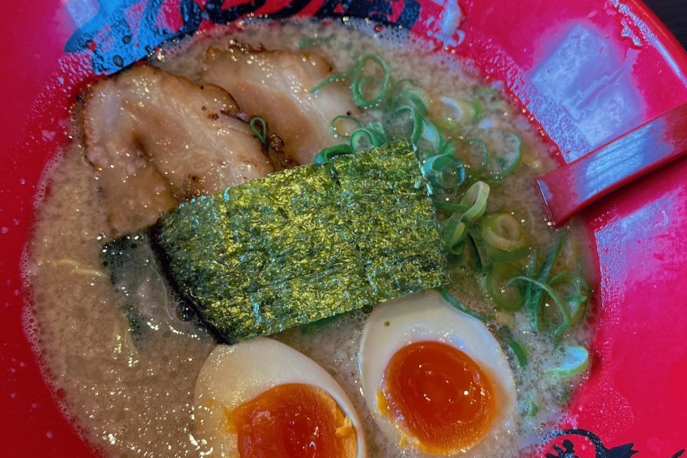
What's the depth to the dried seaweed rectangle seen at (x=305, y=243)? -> 211 millimeters
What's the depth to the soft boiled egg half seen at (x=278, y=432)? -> 204 millimeters
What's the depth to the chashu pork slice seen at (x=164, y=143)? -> 231 millimeters
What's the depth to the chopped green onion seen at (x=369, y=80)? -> 244 millimeters
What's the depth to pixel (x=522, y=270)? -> 227 millimeters
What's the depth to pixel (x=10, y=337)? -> 206 millimeters
